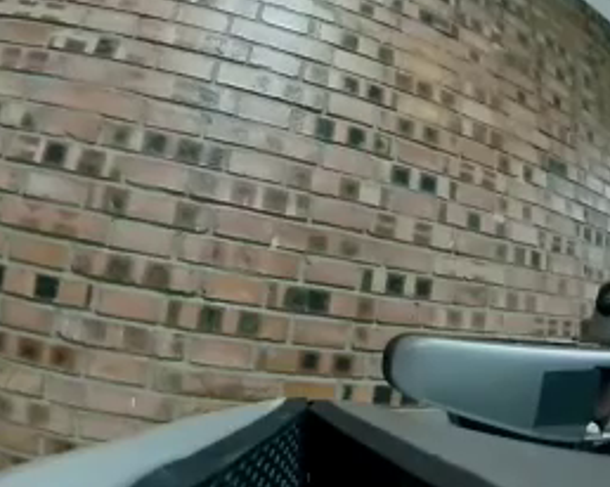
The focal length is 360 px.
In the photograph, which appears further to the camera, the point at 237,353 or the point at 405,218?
the point at 405,218

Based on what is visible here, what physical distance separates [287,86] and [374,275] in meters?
0.44

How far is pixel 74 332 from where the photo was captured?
56.0 centimetres

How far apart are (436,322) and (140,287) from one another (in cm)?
62.4

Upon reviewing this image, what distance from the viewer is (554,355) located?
0.10 meters

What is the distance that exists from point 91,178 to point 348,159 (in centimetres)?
50.8

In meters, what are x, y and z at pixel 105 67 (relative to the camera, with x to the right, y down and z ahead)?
(-0.390, -0.342, 0.595)

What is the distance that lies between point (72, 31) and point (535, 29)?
4.479 feet

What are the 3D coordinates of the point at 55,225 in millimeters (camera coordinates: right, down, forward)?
(-445, -29, 559)

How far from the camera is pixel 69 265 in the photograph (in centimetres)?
56.5

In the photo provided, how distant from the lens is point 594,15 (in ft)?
3.80

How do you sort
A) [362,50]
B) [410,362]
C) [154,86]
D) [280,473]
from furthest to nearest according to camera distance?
[362,50] → [154,86] → [410,362] → [280,473]

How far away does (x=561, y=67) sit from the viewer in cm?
100.8

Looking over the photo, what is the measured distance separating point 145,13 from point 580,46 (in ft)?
4.94

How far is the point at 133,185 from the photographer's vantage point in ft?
1.99

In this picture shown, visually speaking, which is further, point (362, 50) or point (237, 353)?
point (362, 50)

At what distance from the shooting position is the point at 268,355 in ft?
2.17

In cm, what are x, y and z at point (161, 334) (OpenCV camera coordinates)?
(-25.6, 16.5, 60.7)

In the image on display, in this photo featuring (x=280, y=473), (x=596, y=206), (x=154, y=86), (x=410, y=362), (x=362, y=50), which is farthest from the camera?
(x=596, y=206)

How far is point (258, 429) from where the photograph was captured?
0.301 ft

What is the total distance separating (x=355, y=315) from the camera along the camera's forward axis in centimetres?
71.9

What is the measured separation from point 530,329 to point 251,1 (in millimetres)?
1081

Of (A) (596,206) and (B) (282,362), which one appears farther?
(A) (596,206)
